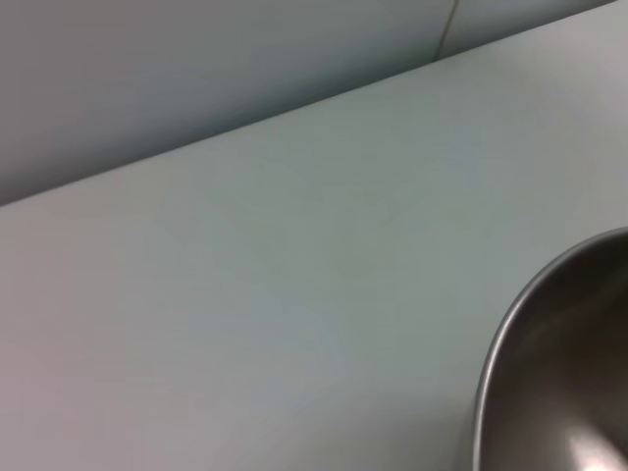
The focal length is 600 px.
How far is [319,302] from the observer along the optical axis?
30.7cm

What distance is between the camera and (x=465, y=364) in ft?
0.970

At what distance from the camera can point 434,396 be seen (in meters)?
0.282

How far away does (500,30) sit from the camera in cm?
54.7

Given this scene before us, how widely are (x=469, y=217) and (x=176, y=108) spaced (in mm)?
191

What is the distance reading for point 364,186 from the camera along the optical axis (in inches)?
14.42

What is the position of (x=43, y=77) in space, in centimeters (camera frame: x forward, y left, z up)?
(30.2, 13.2, 8.1)

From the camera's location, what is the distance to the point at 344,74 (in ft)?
1.464

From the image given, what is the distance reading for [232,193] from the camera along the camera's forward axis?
1.142 feet

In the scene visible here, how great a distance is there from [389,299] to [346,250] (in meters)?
0.037

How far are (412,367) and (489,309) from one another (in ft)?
0.197

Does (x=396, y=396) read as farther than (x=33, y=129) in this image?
No

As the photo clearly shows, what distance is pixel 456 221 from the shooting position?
14.14 inches

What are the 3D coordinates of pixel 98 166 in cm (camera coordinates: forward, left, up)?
(36.5, 12.7, 4.4)

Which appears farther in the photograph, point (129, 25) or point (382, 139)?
point (382, 139)

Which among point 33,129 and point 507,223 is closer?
point 33,129

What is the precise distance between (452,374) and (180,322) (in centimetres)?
13.4

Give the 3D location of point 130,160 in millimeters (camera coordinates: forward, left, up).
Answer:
(377, 111, 49)

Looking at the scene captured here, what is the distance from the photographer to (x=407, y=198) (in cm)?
36.5

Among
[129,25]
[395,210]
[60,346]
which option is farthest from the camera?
[395,210]

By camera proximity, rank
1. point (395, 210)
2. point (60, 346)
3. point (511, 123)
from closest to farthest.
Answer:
point (60, 346)
point (395, 210)
point (511, 123)

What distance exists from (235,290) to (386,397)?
0.091 m

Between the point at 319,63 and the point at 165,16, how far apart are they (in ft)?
0.428
